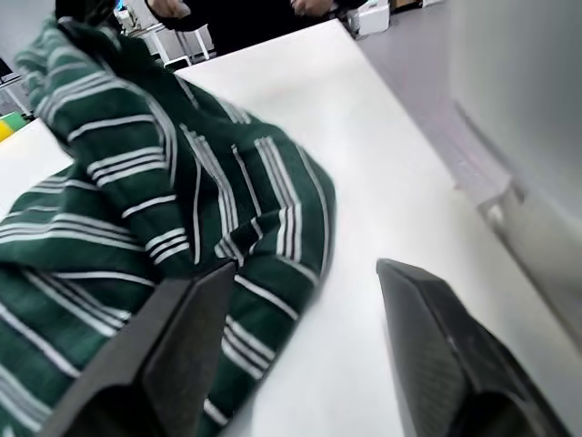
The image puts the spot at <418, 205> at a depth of 154 mm.
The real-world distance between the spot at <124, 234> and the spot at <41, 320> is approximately 46 mm.
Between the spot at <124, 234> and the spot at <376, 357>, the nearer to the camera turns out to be the spot at <376, 357>.
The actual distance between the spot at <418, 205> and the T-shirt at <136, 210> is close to 144 mm.
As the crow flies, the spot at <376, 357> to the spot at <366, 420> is 21 mm.
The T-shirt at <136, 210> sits 126 mm from the camera.
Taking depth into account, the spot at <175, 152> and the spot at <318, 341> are 124 mm apart.
